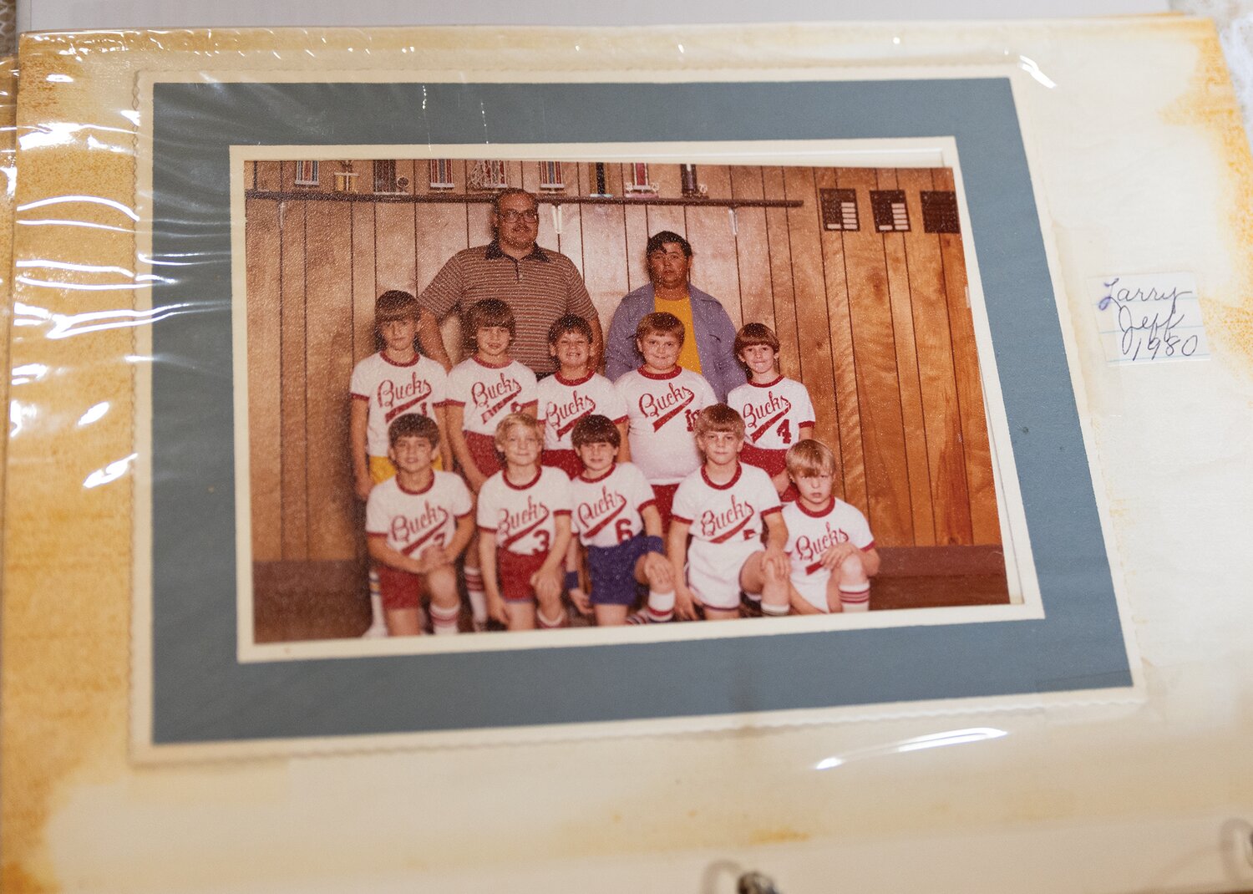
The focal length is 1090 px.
What's the z-distance of the team photo at 606,396 from the camera? Reply in plain English.
The depth is 26.2 cm.
Along the viewing direction, how far away is pixel 337,77? Reply in plain English.
It's roughly 27.0 cm from the lens.
I'd like the distance from the camera to the blue-gray photo mat at 601,673. Reply in plain English.
That's 24.4 cm.
At what distance from the camera does pixel 969,754 appear? Reply in plain English.
About 24.6 cm from the camera.
